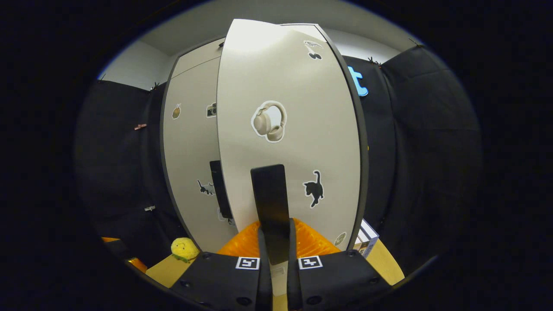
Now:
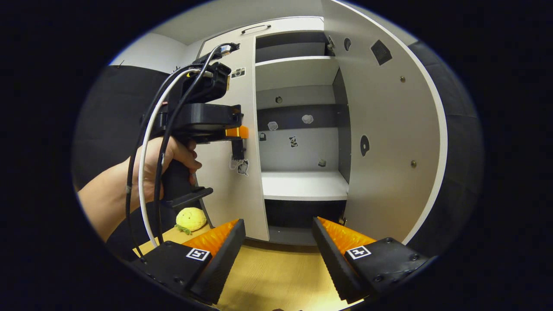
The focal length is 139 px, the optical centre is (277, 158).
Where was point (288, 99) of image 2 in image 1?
hidden
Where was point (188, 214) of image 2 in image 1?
[181, 245]
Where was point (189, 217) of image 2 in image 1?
[183, 247]
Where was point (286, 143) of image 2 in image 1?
hidden
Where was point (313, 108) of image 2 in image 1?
hidden
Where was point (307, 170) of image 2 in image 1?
hidden
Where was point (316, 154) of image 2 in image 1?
hidden
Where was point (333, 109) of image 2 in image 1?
hidden
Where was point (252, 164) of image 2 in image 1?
[237, 218]
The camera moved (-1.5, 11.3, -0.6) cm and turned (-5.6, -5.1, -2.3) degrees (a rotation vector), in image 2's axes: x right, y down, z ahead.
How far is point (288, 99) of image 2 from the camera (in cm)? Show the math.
Same point in image 1: hidden, so can't triangulate
Depth ≈ 60.0 cm
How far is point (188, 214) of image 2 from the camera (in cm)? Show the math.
Same point in image 1: (181, 245)
Lens distortion: too large to triangulate
Depth ≈ 47.8 cm
